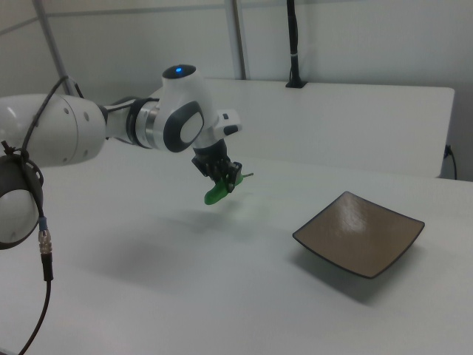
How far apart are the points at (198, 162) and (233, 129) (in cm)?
16.1
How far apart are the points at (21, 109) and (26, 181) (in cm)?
10.6
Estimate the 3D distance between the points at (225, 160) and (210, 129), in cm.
11.3
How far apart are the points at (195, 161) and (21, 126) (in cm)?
54.0
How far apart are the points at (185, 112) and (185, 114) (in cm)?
0.5
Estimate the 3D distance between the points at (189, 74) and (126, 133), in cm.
17.3
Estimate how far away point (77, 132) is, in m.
0.655
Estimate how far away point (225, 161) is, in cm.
104.3
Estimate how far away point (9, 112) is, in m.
0.584
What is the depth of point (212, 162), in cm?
102.2
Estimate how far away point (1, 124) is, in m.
0.578
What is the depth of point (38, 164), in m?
0.625
